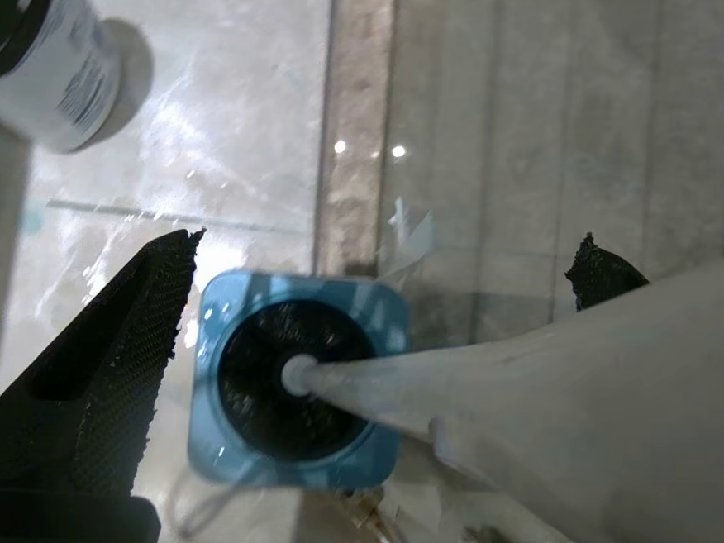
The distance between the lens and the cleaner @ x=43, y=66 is 0.284 metres.
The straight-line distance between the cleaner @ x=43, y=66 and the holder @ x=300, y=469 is 0.256 metres.
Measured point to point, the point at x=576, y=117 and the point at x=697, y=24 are 0.154 metres apart.
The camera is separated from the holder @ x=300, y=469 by 0.246 metres.
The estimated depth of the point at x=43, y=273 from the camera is 0.380 metres.
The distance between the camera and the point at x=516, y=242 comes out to 0.436 metres.
